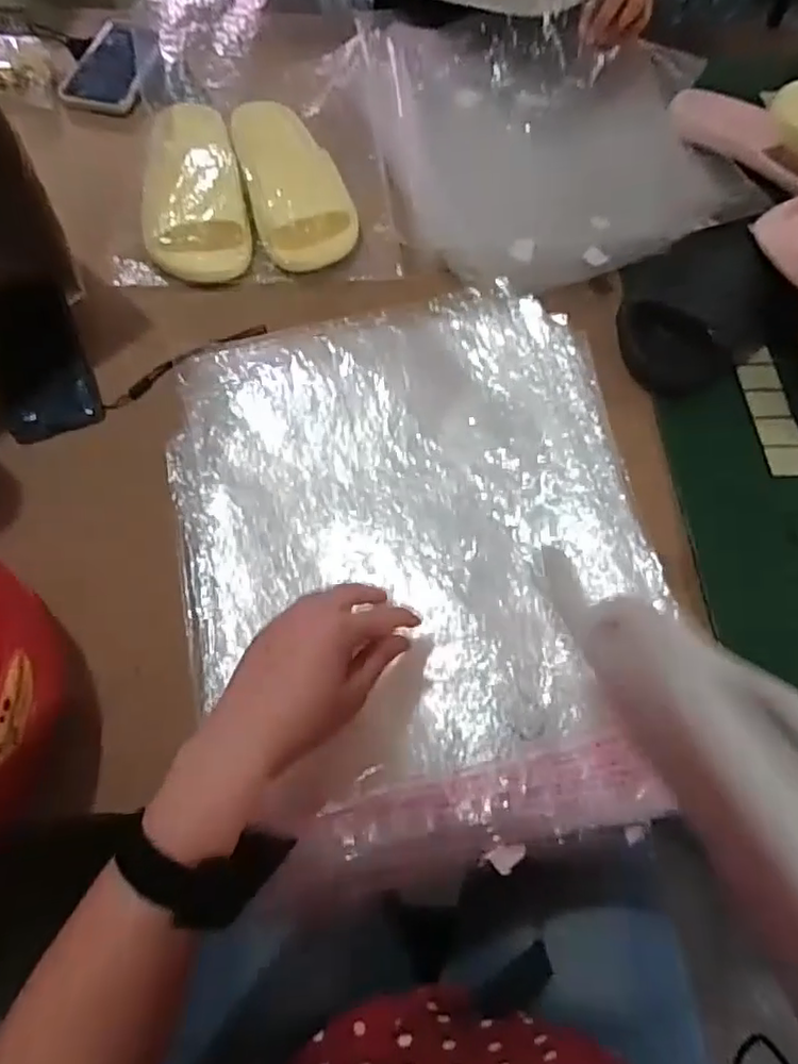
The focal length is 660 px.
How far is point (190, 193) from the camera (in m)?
0.642
